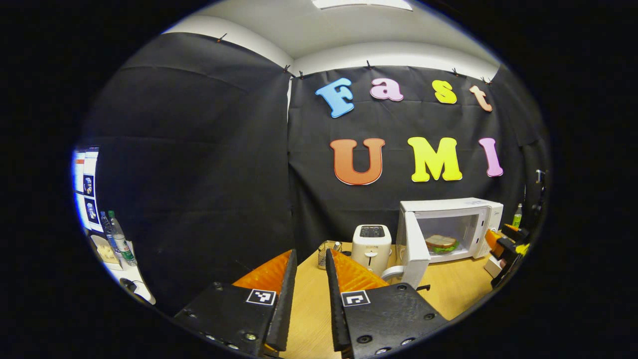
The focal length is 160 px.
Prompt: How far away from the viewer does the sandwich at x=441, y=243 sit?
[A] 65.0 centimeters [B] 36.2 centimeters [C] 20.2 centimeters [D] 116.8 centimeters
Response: [B]

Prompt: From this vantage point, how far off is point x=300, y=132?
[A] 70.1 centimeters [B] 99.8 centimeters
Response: [B]

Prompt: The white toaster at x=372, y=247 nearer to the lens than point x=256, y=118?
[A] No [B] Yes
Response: [B]

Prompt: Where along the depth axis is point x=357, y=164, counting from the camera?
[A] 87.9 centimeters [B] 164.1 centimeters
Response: [A]

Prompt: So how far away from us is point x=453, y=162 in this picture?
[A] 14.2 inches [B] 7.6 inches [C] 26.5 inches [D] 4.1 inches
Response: [C]

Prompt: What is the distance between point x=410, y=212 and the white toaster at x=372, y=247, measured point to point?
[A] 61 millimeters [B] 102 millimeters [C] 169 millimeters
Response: [C]

